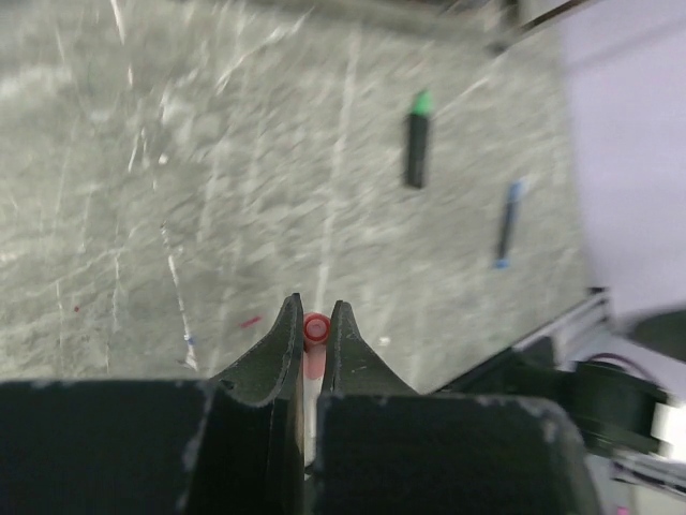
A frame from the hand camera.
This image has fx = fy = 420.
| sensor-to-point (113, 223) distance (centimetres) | 26.3 |
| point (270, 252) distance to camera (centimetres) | 32.8 |
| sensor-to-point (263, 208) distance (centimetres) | 32.5 |
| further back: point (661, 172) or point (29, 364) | point (661, 172) |
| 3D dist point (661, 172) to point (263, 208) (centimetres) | 58.0 |
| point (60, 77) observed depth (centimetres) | 24.7 |
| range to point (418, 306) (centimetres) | 42.5 |
